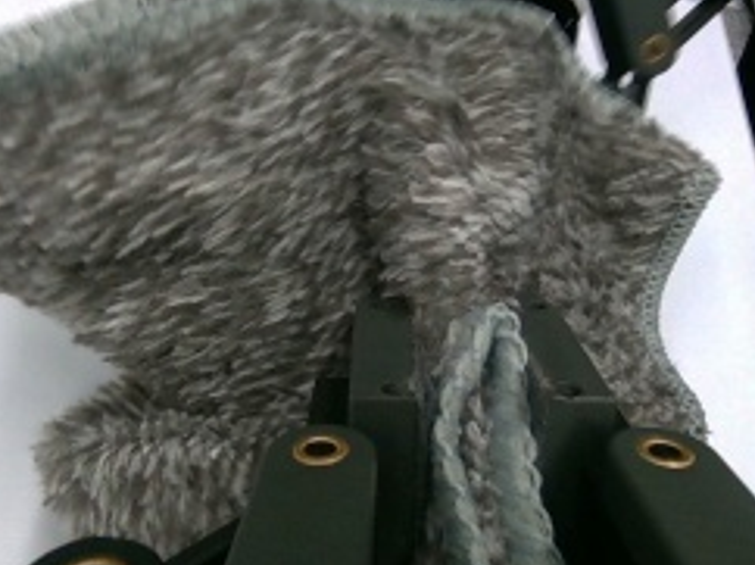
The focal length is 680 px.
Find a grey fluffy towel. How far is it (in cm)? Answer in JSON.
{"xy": [263, 142], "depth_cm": 9.3}
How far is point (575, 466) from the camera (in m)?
0.078
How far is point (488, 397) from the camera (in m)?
0.085
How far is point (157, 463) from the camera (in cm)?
10.6
